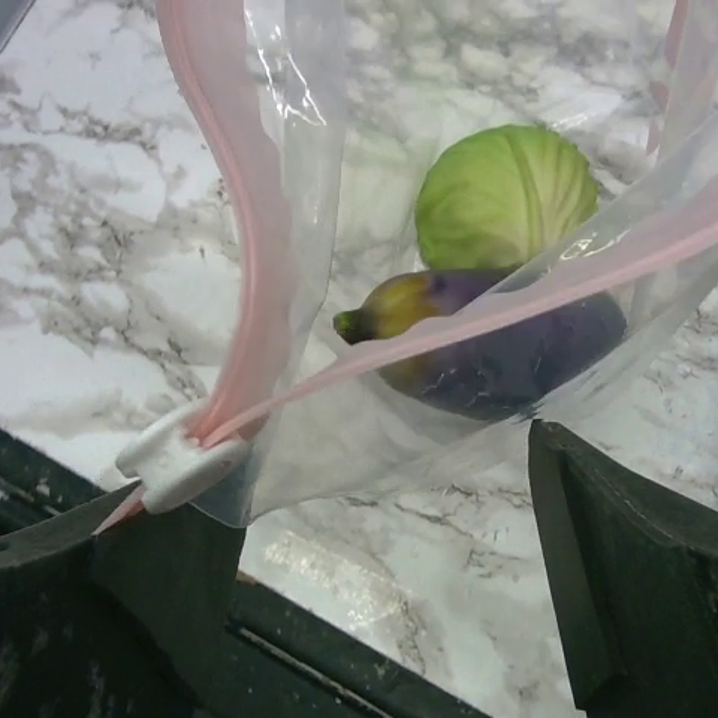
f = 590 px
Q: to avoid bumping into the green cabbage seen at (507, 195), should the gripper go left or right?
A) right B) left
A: B)
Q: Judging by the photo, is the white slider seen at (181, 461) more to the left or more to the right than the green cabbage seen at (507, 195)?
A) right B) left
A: B)
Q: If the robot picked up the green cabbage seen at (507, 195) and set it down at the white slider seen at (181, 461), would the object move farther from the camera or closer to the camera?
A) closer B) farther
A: A)
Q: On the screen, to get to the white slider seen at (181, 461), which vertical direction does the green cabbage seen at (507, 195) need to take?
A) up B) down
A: B)
